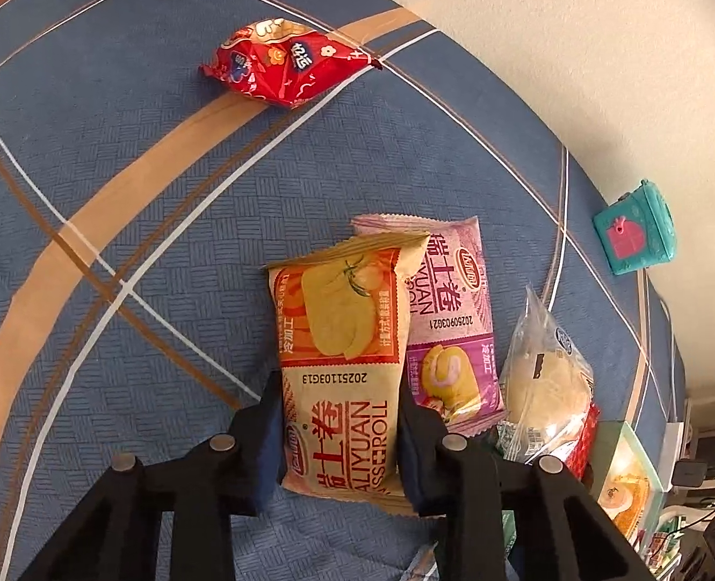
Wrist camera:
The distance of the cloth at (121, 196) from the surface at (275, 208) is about 7cm.
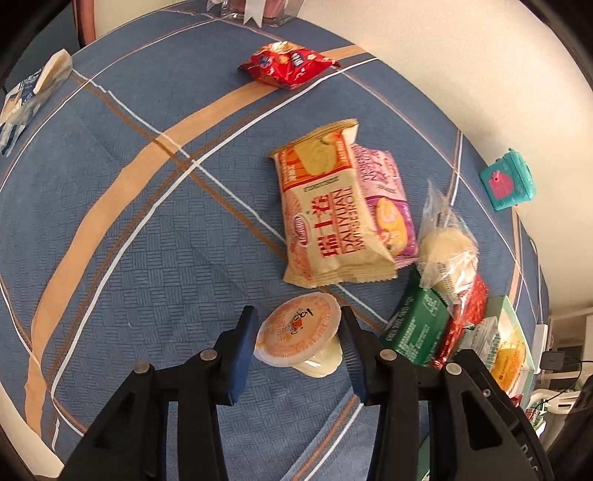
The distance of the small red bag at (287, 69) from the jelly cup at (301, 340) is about 20cm.
